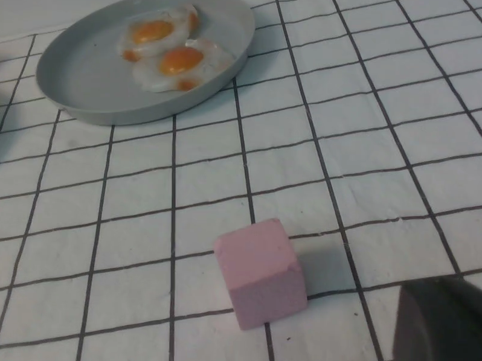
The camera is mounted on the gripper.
**To pick up the pink cube, how wide is it across?**
3.4cm

